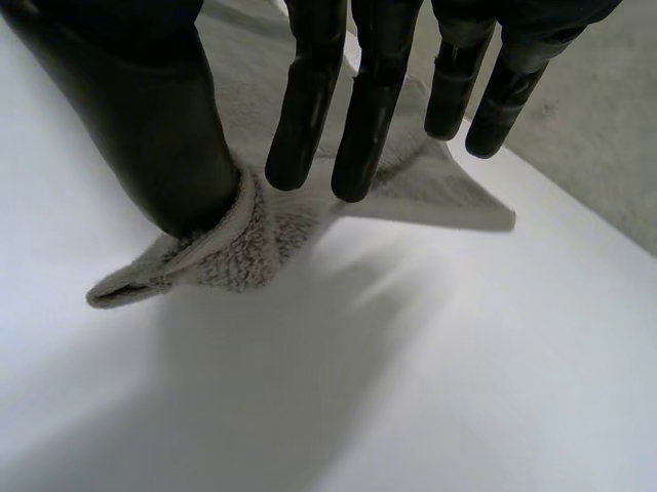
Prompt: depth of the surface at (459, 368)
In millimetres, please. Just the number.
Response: 290

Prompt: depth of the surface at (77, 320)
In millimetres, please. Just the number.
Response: 216

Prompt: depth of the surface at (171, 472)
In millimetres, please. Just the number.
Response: 189

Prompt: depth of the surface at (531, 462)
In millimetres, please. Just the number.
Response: 264

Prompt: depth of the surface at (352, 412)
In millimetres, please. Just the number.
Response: 240

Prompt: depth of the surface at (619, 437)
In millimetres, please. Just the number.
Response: 300

